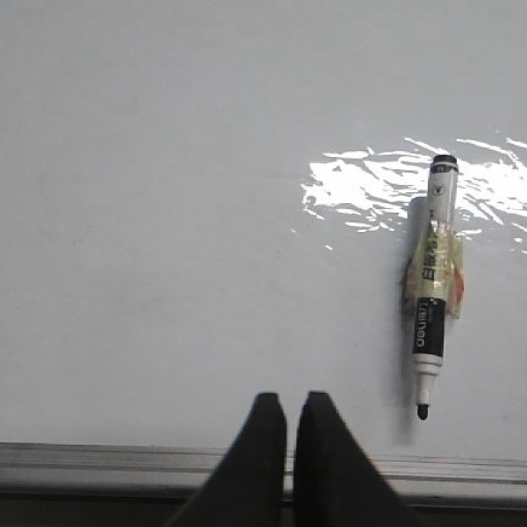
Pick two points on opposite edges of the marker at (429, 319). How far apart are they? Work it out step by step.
True span ≈ 13.5 cm
Edges: (423, 420), (439, 155)
Apparent span = √((439 - 423)² + (420 - 155)²) = 265 px
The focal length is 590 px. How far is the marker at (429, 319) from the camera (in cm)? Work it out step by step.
Depth = focal length × true span / apparent span = 590 × 13.5 / 265 = 30.1 cm
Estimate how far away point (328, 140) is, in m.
0.343
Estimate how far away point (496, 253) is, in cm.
32.7
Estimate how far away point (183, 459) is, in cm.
27.8
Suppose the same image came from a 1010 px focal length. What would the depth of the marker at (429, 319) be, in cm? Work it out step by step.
Depth = focal length × true span / apparent span = 1010 × 13.5 / 265 = 51.5 cm
